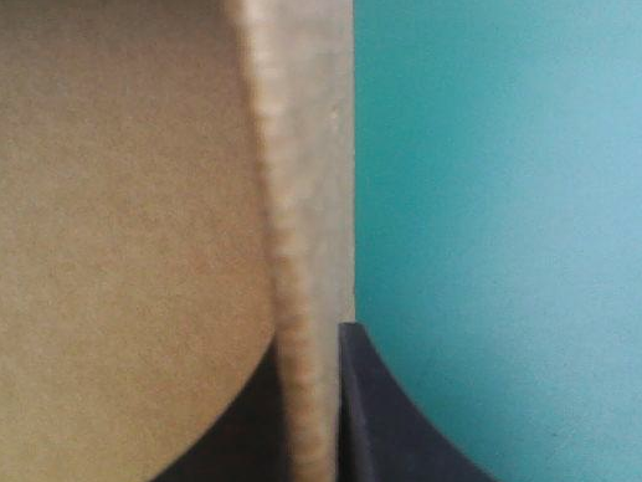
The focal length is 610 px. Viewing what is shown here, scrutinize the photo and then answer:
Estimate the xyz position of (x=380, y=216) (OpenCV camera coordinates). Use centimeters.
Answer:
(4.2, -1.7, 43.5)

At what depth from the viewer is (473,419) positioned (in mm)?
370

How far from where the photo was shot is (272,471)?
0.238ft

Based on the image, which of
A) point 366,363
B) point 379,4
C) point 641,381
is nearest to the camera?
point 366,363

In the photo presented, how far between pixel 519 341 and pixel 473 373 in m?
0.034

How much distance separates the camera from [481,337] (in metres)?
0.384

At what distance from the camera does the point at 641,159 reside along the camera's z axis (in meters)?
0.389

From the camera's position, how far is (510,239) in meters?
0.399

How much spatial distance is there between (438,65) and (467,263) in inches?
6.34

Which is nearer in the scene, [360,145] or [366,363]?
[366,363]

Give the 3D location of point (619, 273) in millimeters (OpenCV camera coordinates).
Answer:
(177, 19, 371)

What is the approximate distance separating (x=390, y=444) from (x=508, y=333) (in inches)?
12.57

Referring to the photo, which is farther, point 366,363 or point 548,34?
point 548,34

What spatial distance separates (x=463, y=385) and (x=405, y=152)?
6.65 inches

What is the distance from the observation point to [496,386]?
14.64 inches

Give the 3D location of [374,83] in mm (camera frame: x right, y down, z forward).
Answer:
(42, -124, 477)

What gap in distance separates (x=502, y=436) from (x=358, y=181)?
0.638ft

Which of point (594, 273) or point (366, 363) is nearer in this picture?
point (366, 363)

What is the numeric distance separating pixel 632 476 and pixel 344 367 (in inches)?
11.83

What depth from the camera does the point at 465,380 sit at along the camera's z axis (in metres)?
0.379

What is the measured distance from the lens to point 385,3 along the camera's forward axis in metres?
0.501

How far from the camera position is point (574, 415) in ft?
1.159

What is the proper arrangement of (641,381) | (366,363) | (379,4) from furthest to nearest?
1. (379,4)
2. (641,381)
3. (366,363)
